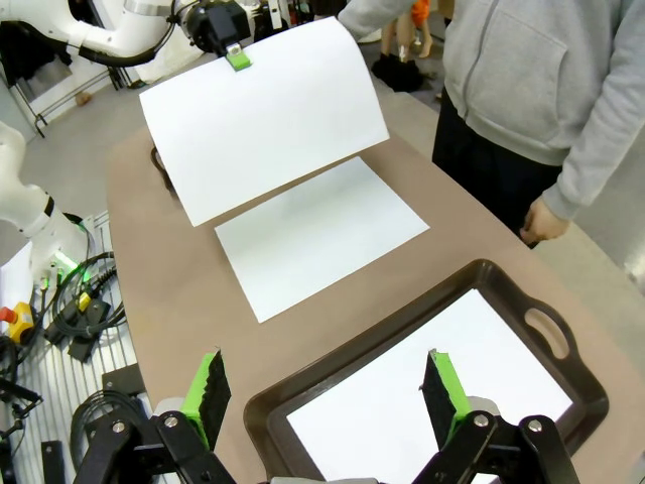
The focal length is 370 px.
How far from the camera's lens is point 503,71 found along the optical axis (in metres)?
0.491

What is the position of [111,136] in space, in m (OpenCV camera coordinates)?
(-1.801, -0.981, 2.604)

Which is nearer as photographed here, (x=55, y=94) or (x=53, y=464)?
(x=53, y=464)

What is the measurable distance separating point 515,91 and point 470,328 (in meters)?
0.385

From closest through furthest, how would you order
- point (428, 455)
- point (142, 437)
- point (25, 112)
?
point (142, 437)
point (428, 455)
point (25, 112)

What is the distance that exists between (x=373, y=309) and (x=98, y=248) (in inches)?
29.28

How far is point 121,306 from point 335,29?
65.9 centimetres

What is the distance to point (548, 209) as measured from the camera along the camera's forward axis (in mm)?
539

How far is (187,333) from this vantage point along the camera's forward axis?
0.506 meters

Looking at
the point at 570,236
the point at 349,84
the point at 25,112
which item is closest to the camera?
the point at 349,84

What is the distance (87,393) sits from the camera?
1.986 ft

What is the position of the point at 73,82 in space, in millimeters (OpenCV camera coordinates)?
(-2814, -1910, 3055)

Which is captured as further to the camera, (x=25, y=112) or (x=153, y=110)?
(x=25, y=112)

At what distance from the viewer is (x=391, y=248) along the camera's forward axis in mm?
539

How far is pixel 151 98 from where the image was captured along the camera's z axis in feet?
1.341

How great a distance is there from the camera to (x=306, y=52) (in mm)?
438

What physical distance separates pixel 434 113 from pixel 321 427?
7.176 feet

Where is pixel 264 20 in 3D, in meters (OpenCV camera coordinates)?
(-0.494, -1.922, 2.562)

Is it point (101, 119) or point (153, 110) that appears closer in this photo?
point (153, 110)

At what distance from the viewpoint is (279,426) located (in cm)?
41.0

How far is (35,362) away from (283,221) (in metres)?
0.712

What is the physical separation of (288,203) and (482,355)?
396mm

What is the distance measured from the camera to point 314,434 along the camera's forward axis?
39.9cm
